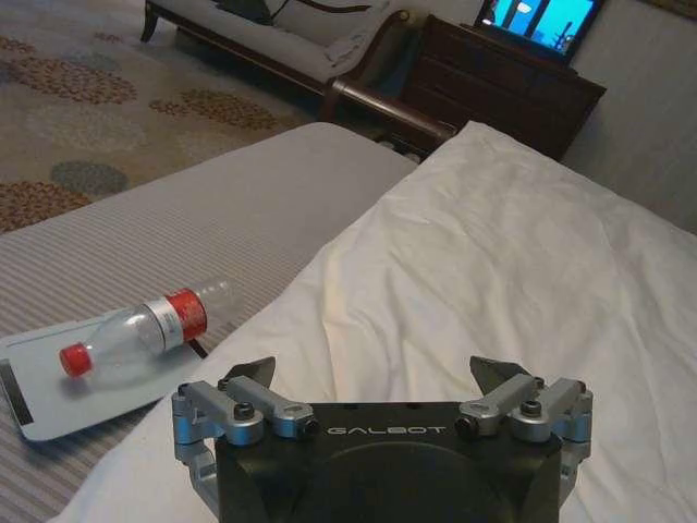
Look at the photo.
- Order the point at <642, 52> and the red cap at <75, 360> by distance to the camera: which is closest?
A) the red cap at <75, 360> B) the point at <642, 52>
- A)
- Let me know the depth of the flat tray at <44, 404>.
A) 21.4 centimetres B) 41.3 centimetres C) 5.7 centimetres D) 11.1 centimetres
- B)
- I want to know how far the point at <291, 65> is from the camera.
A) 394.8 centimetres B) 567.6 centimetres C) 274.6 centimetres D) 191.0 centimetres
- C)
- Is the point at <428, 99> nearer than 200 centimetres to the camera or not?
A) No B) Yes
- A)
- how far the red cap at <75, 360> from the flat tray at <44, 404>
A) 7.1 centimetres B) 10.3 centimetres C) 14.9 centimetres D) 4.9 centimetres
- D)
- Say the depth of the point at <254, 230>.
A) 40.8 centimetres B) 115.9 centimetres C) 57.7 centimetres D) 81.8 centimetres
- D)
